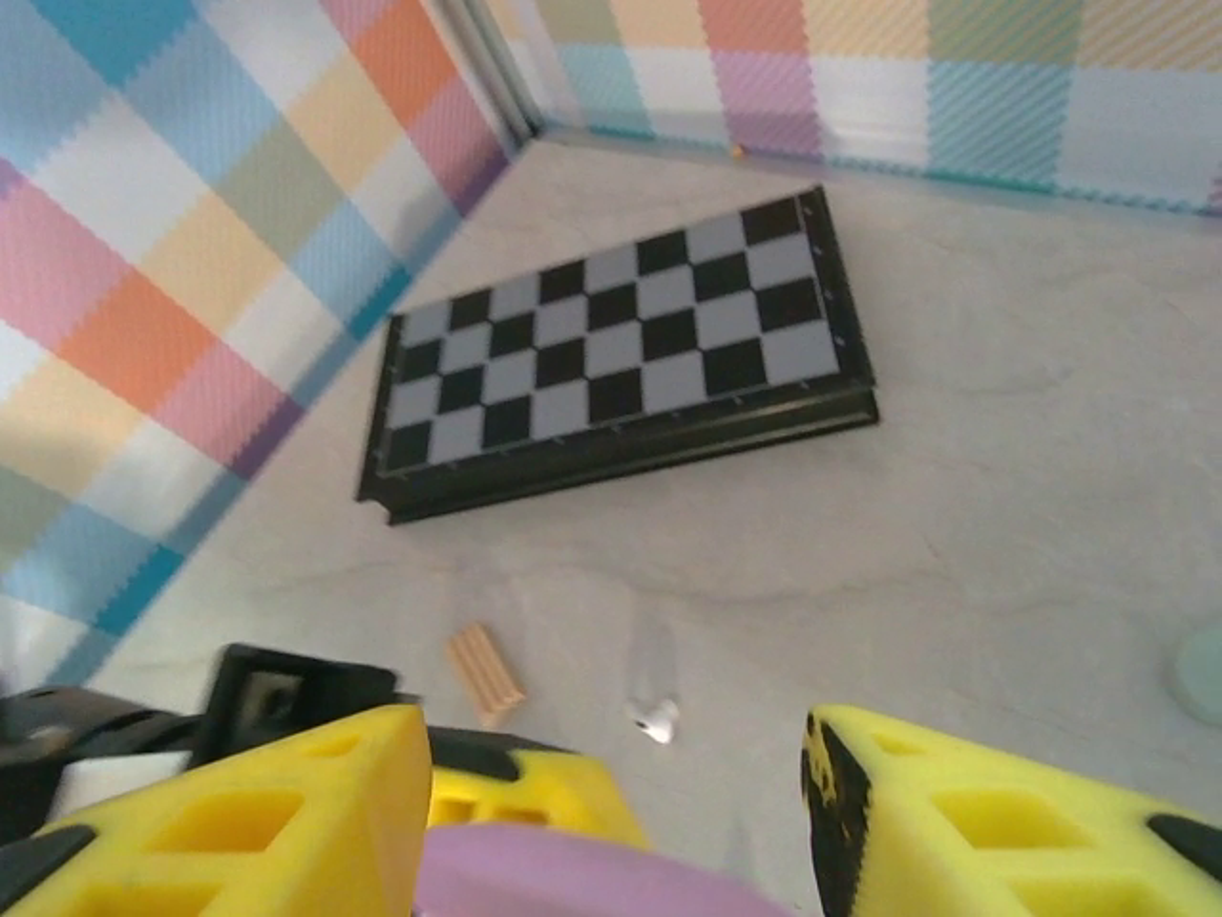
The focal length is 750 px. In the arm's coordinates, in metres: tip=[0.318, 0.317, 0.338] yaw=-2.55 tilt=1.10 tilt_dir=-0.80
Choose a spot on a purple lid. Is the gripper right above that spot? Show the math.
Purple lid: at (573, 883)
Spot straight below the gripper: (842, 916)
Gap right in the image: about -0.013 m
Gap up in the image: about -0.013 m, after correcting for the viewing angle (in raw pixels, the point is above the landing spot)
Image right, in the arm's axes = (cos(yaw), sin(yaw)) = (cos(-2.55), sin(-2.55)) = (-0.830, -0.558)
Image up, in the arm's axes = (-sin(yaw), cos(yaw)) = (0.558, -0.830)
Move = gap right * image right + gap up * image up = -0.013 * (-0.830, -0.558) + (-0.013) * (0.558, -0.830) = (0.004, 0.018) m
Goal = tip + move = (0.318, 0.317) + (0.004, 0.018) = (0.322, 0.335) m
Length of the move = sqrt(0.004^2 + 0.018^2) = 0.018 m
Lined up (within 0.02 m)? 0.018 < 0.02, so yes
